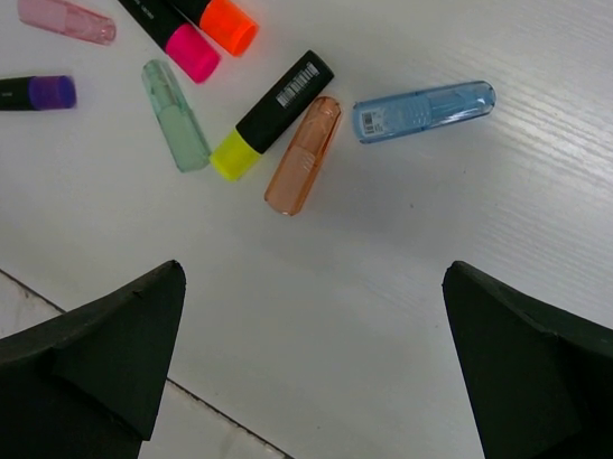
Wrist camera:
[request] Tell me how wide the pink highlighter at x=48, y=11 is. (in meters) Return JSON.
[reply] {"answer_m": 0.024}
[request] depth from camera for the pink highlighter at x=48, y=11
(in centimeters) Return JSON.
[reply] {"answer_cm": 33.1}
